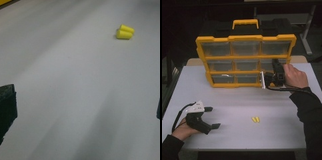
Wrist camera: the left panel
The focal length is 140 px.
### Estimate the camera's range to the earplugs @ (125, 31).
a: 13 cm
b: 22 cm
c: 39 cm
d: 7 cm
b

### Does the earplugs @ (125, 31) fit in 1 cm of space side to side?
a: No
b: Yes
a

